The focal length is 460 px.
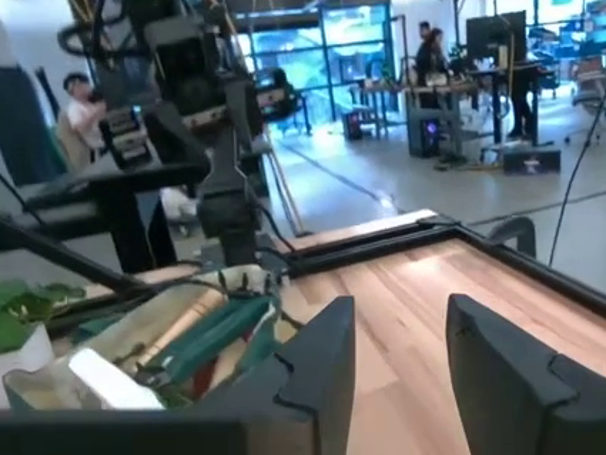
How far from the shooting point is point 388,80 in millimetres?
5330

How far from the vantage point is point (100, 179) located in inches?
43.24

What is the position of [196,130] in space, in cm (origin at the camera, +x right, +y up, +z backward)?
(-10.3, 9.5, -47.0)

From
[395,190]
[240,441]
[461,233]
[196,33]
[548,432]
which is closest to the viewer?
[240,441]

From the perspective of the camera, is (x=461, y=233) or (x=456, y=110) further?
(x=456, y=110)

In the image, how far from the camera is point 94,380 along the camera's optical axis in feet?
0.779

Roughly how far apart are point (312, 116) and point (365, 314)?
5.550 metres

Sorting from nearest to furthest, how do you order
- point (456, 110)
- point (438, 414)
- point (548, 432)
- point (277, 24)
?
point (548, 432) → point (438, 414) → point (456, 110) → point (277, 24)

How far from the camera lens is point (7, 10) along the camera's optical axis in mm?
4888

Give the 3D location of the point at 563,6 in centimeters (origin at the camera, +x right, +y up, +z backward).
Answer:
(286.0, 243.3, -475.0)

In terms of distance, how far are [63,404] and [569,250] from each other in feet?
9.055

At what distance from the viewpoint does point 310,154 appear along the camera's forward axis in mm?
5808

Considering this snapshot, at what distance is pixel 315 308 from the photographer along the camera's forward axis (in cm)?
62.8

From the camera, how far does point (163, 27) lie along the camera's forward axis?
457 mm

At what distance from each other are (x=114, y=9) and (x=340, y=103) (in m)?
5.550

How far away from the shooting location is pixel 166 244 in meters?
1.296

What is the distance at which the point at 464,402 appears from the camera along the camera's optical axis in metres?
0.088

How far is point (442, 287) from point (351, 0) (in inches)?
216.89

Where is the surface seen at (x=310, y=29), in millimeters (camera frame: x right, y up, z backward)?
(100, 2359, -5540)

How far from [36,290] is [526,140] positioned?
15.417 feet

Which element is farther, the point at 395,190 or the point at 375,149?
the point at 375,149

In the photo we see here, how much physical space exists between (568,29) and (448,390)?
569.2 centimetres

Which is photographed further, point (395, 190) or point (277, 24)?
point (277, 24)
